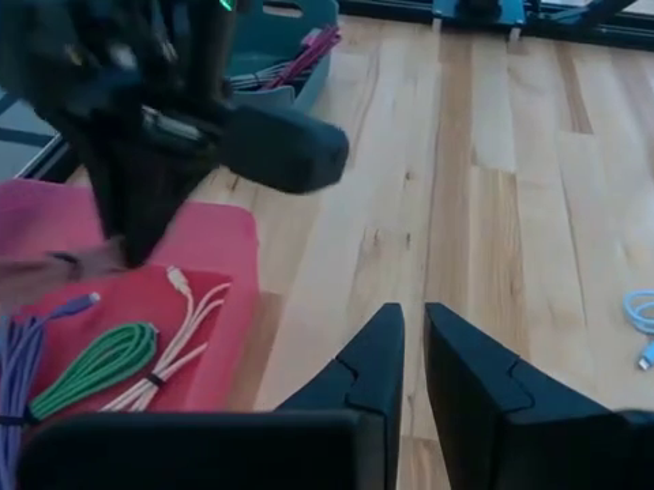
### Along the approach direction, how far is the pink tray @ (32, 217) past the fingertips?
0.201 m

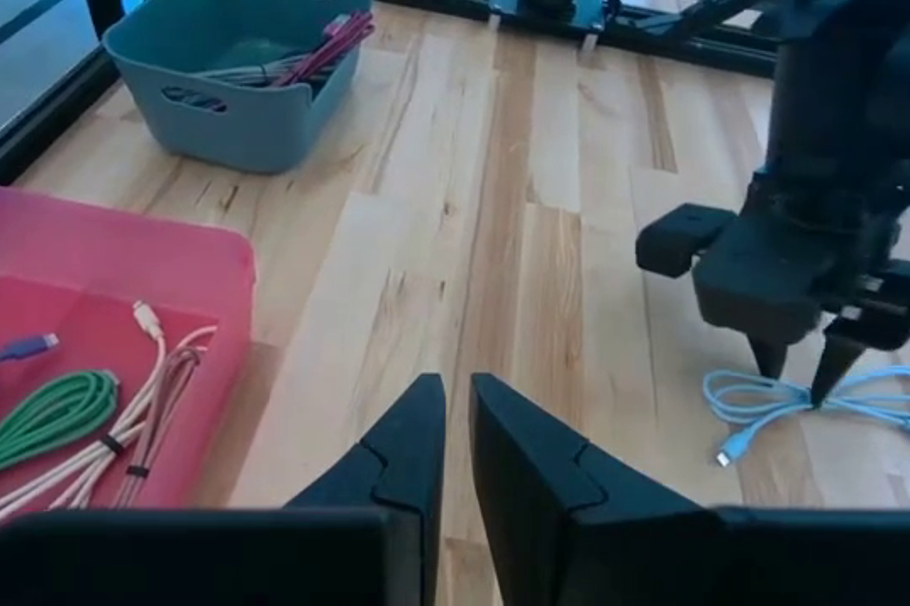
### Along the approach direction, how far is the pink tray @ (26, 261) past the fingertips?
0.209 m

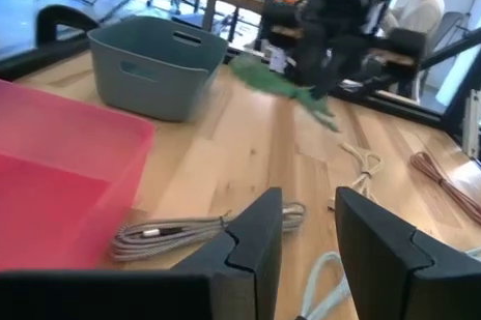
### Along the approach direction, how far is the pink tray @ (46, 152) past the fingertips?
0.161 m

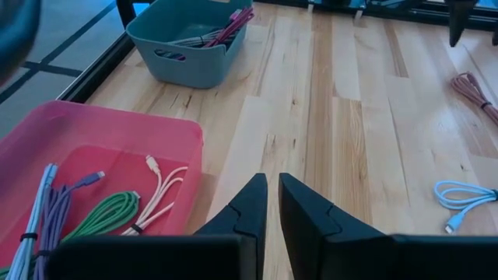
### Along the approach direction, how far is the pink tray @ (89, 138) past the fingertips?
0.193 m

